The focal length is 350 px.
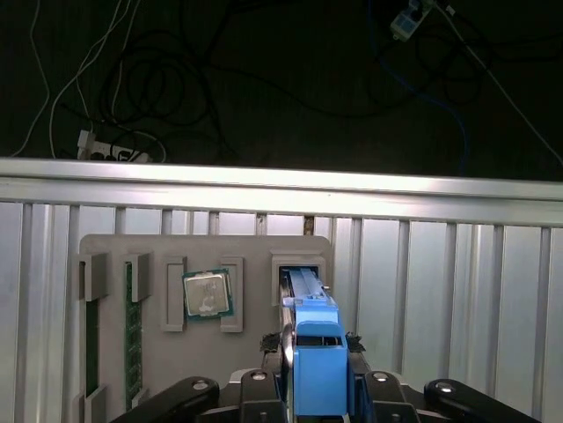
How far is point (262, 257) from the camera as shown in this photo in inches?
11.13

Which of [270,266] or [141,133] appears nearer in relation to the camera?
[270,266]

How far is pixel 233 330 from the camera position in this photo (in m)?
0.272

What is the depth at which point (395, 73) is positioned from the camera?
1.092 metres

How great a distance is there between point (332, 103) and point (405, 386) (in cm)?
107.1

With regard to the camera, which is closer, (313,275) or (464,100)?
(313,275)

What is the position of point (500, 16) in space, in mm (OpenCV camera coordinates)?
(693, -628, 1086)

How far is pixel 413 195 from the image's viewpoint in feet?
0.950

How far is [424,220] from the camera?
290mm

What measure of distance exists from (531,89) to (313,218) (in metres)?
1.182

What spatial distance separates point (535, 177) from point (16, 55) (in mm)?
1726

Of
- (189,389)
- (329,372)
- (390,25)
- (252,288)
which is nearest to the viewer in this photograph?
(189,389)

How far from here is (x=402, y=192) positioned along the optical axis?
289 mm

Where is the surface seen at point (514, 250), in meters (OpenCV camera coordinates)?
(0.195, 0.029, 0.289)

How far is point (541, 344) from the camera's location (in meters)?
0.289

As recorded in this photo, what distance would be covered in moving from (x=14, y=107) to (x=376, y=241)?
132.3cm

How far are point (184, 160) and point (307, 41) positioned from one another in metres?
0.539

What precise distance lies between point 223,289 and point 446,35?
46.21 inches

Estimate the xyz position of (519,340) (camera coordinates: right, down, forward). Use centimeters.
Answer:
(20.0, 10.5, 28.9)

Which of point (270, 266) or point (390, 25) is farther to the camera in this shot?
point (390, 25)

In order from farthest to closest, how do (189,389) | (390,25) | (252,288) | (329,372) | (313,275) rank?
(390,25) → (252,288) → (313,275) → (329,372) → (189,389)

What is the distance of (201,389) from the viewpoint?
10.2cm

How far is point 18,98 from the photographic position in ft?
3.696
